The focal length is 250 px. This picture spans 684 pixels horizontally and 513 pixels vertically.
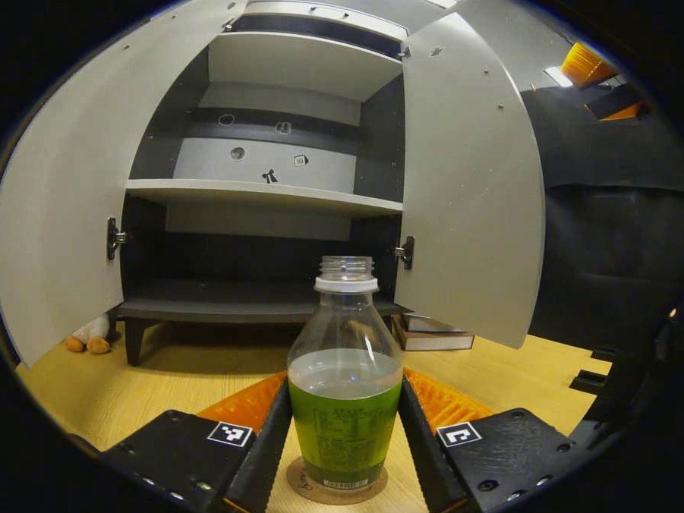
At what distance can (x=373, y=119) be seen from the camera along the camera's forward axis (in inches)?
21.68

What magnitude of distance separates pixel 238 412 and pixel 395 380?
7.6 cm

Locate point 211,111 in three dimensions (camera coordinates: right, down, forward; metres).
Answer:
(-0.353, -0.444, 0.472)

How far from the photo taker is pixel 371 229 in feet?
1.710

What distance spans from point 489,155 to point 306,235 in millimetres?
457

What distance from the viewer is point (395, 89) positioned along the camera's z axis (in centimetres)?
45.4

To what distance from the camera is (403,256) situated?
39.9 cm

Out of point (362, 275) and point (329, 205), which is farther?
point (329, 205)

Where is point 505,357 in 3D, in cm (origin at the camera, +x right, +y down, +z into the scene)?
(35.3, 24.7, 40.2)

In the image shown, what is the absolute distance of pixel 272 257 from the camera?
580 millimetres

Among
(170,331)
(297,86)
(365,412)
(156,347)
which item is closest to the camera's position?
(365,412)

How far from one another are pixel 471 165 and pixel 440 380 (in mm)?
386

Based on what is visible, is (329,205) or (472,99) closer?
(472,99)

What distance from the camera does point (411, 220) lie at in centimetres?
39.5

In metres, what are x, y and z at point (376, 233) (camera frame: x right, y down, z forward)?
(0.071, -0.054, 0.500)

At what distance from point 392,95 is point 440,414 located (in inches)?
25.83

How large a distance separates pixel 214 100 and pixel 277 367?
2.474 ft

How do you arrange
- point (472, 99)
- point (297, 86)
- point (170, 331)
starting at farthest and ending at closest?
point (297, 86), point (170, 331), point (472, 99)

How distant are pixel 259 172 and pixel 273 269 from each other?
0.921 feet

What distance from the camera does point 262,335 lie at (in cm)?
51.1

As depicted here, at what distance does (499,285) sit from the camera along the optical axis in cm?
23.6

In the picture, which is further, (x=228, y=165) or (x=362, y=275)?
(x=228, y=165)

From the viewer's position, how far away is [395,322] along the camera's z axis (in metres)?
0.550
